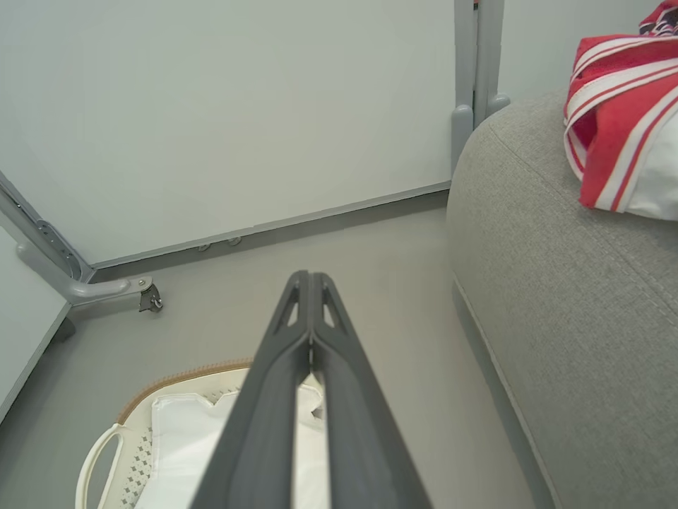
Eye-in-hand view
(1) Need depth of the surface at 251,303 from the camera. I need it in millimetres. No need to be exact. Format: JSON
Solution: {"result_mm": 734}
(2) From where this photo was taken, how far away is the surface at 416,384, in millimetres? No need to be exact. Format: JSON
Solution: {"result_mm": 540}
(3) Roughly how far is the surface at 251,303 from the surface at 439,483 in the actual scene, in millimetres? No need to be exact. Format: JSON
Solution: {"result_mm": 464}
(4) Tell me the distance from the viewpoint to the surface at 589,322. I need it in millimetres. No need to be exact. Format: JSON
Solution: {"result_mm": 254}
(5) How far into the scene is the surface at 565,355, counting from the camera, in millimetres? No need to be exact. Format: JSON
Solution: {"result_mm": 274}
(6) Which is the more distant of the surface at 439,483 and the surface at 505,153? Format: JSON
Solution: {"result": "surface at 439,483"}
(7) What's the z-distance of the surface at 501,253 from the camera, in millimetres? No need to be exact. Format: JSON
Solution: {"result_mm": 354}
